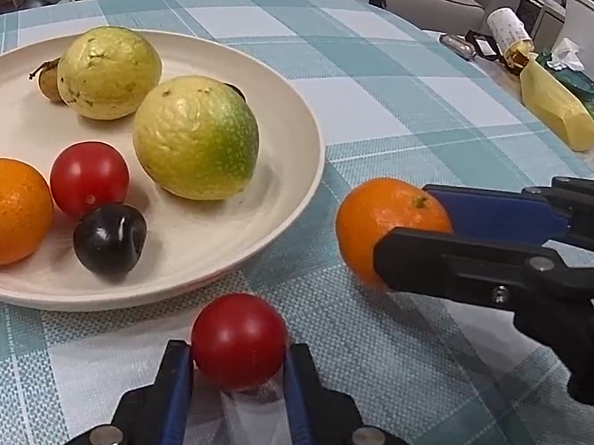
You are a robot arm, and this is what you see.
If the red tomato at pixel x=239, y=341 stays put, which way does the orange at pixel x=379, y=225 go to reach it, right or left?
left
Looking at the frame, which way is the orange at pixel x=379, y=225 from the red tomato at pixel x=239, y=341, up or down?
up
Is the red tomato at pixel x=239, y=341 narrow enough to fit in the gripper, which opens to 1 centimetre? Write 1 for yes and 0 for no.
0
